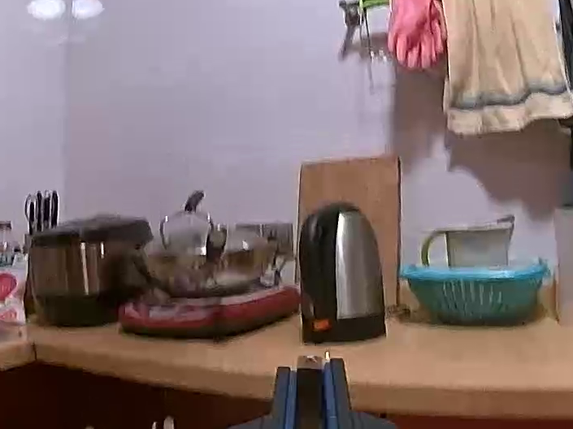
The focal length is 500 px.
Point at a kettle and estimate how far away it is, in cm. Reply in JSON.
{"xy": [342, 297], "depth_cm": 81.1}
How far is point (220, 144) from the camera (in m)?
1.358
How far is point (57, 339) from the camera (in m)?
0.929
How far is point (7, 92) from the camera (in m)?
1.401
